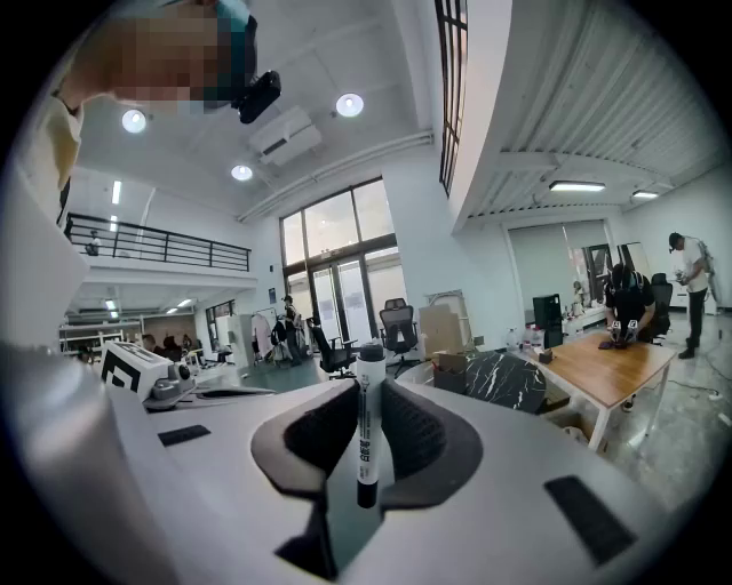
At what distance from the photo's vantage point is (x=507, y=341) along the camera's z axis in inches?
120.47

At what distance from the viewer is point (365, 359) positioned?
0.10m

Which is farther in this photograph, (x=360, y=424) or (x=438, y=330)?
(x=438, y=330)

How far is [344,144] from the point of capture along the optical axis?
3.55 metres

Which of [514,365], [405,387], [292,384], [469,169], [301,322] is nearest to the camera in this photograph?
[405,387]

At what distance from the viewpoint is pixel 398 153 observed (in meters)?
3.64

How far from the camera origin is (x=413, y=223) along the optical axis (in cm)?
357.2

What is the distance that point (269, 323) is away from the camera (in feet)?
14.36

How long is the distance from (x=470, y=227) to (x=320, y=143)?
408.4 centimetres

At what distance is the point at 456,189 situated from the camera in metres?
2.34

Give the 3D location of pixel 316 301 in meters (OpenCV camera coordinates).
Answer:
(-1.395, 0.269, 4.523)

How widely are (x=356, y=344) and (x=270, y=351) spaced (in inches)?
89.88

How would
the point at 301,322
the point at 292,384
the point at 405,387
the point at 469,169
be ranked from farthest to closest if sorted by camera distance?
1. the point at 301,322
2. the point at 292,384
3. the point at 469,169
4. the point at 405,387

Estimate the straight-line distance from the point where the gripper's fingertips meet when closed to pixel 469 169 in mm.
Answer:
2556

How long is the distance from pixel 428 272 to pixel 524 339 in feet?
8.51

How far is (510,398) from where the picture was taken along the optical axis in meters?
0.53

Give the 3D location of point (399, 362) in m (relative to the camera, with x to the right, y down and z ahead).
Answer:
(0.570, 1.297, 2.957)

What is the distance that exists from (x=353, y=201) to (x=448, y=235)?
101.27 inches

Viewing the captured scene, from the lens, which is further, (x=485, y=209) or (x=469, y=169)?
(x=485, y=209)

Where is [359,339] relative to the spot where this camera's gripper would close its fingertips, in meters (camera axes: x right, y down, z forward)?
(-0.202, 1.157, 4.063)

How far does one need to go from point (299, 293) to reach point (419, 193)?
158.62 inches

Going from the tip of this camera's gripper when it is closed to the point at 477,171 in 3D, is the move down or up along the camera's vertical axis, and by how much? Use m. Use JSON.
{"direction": "up", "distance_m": 1.454}

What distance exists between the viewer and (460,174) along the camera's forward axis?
2.00 metres

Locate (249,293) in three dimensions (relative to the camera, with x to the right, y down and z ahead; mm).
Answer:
(-3724, 63, 4824)

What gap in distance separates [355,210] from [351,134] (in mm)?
1965

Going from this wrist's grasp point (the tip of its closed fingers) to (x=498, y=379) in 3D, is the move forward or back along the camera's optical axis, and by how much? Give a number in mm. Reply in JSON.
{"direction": "forward", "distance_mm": 571}
